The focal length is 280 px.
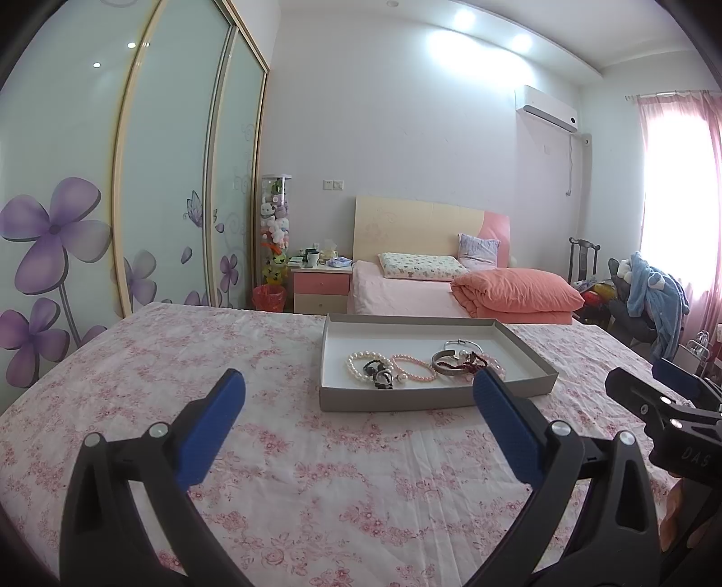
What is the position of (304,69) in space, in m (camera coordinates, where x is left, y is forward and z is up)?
(0.499, 1.851, 2.021)

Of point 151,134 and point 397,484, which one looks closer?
point 397,484

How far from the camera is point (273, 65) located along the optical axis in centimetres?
180.4

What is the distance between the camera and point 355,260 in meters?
2.334

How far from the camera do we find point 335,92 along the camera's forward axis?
1.952 metres

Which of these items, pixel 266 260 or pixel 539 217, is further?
pixel 539 217

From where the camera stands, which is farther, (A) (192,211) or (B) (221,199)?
(B) (221,199)

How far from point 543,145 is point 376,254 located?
7.260ft

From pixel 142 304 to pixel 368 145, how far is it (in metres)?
2.054

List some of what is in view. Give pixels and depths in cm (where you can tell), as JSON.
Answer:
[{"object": "silver bangle", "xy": [445, 365]}, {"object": "pink floral bedspread", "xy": [316, 479], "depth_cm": 19.9}, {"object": "pink bead bracelet", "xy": [413, 366]}, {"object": "white pearl bracelet", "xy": [361, 361]}, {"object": "grey tray", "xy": [433, 400], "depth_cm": 29.0}]

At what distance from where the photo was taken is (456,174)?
2.241m

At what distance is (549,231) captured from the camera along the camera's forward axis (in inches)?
96.51

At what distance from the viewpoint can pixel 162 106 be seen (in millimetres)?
753

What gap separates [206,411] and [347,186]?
7.751ft

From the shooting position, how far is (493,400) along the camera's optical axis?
3.31 inches

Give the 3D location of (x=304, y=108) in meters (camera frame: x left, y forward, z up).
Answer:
(0.478, 1.983, 1.612)

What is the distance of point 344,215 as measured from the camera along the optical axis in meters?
2.307

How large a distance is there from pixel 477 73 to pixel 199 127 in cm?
252.4
